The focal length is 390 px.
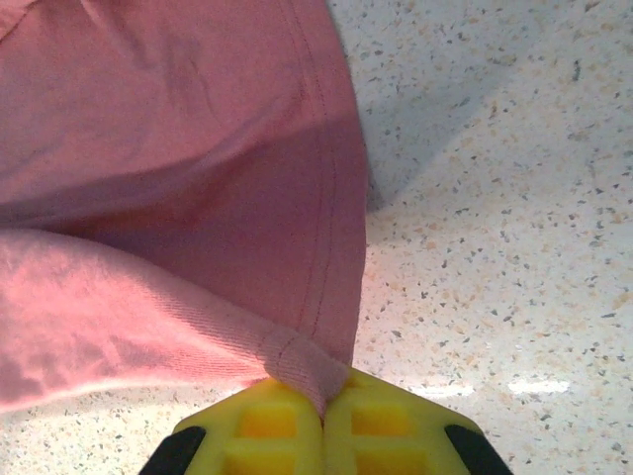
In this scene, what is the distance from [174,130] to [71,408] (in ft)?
0.666

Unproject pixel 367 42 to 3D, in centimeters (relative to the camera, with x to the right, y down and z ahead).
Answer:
(2.3, -9.1, 17.5)

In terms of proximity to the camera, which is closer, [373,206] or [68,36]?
[373,206]

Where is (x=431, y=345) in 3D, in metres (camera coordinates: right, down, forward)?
(0.053, 0.048, 0.179)

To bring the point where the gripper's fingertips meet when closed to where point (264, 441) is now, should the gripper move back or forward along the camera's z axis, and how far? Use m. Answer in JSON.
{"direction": "back", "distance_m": 0.033}

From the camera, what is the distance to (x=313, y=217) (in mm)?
169

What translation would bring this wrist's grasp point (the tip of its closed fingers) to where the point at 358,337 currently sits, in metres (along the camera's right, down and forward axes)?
(0.018, 0.013, 0.097)

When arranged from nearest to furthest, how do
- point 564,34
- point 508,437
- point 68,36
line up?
1. point 564,34
2. point 508,437
3. point 68,36

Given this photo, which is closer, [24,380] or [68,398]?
[24,380]

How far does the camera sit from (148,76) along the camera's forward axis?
0.645 ft

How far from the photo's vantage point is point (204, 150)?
18.6 centimetres

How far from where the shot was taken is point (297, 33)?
0.178 meters

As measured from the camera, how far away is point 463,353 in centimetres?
17.4

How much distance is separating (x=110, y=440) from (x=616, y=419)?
0.279 metres

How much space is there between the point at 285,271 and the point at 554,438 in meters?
0.137

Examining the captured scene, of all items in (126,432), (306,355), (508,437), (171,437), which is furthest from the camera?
(126,432)

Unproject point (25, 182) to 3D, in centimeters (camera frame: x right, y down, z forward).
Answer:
(-17.2, -3.5, 22.5)

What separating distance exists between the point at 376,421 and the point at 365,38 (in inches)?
6.43

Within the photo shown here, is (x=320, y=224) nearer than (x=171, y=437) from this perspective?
No

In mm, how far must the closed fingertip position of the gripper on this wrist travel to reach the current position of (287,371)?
15

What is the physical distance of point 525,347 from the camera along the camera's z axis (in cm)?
16.6

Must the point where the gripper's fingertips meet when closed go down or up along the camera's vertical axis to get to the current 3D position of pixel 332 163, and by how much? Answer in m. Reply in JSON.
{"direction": "up", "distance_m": 0.068}

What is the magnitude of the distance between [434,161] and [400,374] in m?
0.100

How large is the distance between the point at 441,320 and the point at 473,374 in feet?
0.092

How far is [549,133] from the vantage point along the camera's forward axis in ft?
0.512

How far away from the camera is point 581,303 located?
15.8 cm

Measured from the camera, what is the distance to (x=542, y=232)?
0.525 feet
